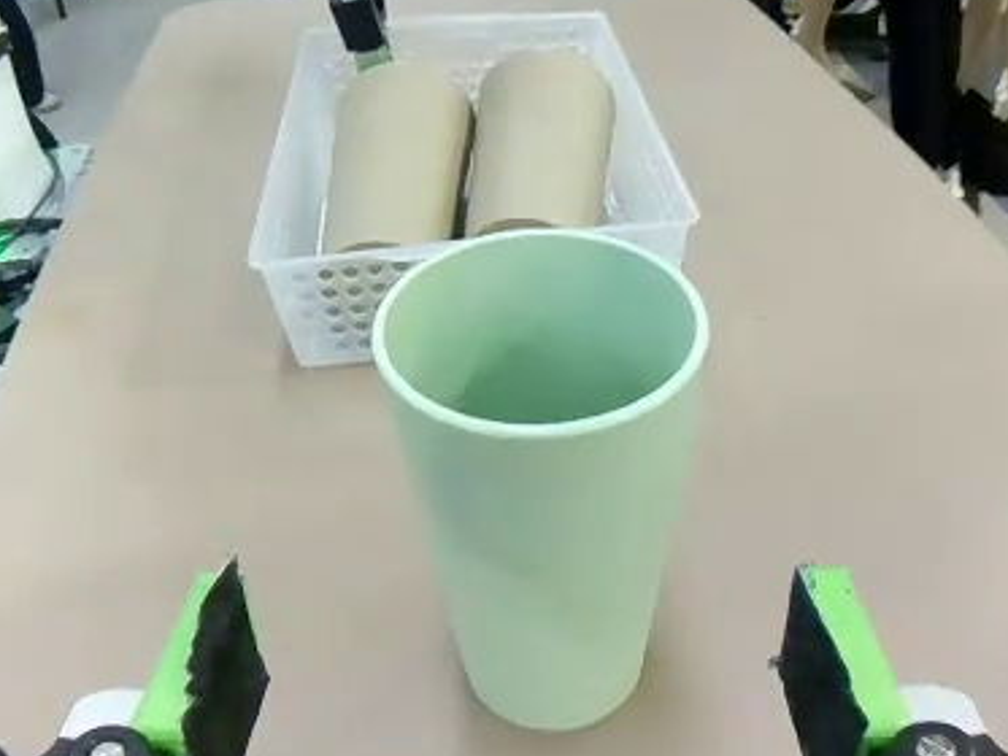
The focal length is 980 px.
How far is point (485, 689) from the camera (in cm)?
32.3
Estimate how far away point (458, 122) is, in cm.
55.1
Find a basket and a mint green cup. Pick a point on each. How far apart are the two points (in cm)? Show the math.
Basket: pixel (331, 295), depth ≈ 45.2 cm
Mint green cup: pixel (541, 355), depth ≈ 30.4 cm
Gap in the image plane ≈ 9.6 cm
Depth gap = 45.2 − 30.4 = 14.8 cm
Total distance = √(gap in the image plane² + depth gap²) = √(9.6² + 14.8²) = 17.6 cm
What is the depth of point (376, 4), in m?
0.60
